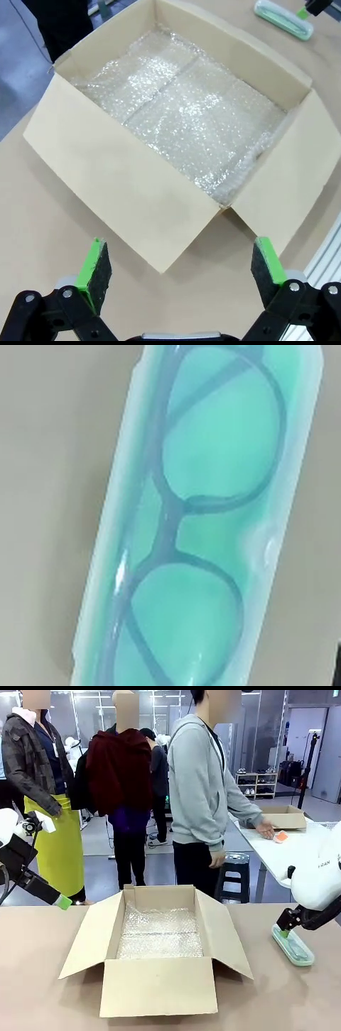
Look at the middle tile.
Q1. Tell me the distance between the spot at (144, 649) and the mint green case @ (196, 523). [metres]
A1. Just about 0.048 m.

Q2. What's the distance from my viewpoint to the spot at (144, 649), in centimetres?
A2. It's 21.1 cm away.

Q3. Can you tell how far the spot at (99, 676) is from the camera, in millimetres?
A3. 214 mm from the camera.

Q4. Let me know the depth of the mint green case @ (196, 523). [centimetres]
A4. It's about 20.5 cm away.

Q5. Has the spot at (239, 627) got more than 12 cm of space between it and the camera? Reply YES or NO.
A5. YES

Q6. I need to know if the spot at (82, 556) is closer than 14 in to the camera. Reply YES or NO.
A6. YES

